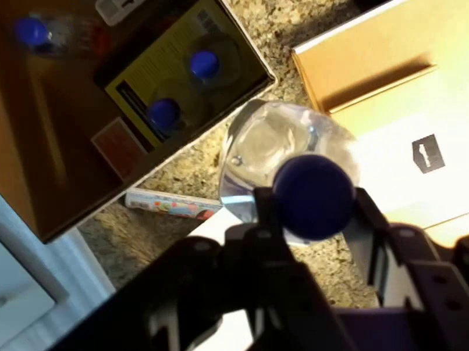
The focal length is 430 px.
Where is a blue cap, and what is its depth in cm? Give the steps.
Position in the image: (312, 189)
Endpoints: (313, 154), (313, 240)
Span in pixels = 240 - 154 = 86 px
Actual span ≈ 3.1 cm
Distance from the camera = focal length · actual span / span in pixels = 430 · 3.1 / 86 = 15.5 cm
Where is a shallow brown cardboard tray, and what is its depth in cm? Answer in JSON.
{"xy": [467, 33], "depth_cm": 60.5}
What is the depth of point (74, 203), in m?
0.548
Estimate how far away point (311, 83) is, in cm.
64.6
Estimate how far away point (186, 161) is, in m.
0.703
